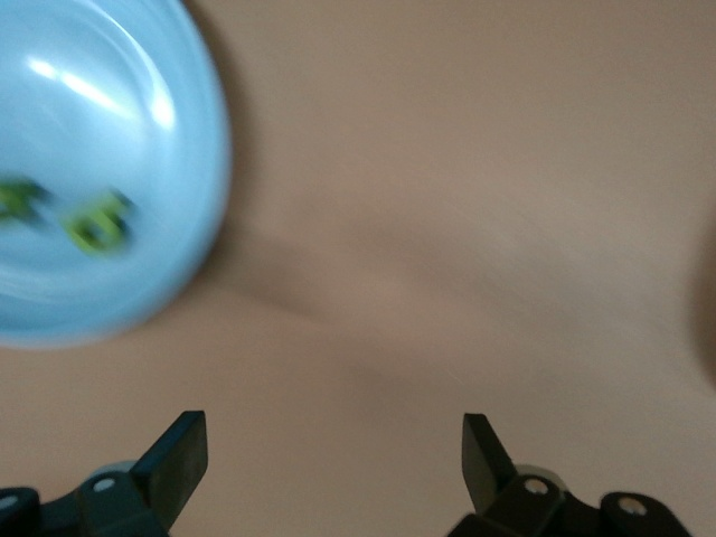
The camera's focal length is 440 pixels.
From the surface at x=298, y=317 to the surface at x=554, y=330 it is 151 mm.
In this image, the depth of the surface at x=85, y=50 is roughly 204 mm.
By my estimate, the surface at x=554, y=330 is 257 mm from the camera.
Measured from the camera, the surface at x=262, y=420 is 260 mm away.
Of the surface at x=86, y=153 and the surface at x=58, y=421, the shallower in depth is the surface at x=86, y=153.
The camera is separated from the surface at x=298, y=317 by 246 mm.
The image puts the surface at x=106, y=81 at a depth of 207 mm.
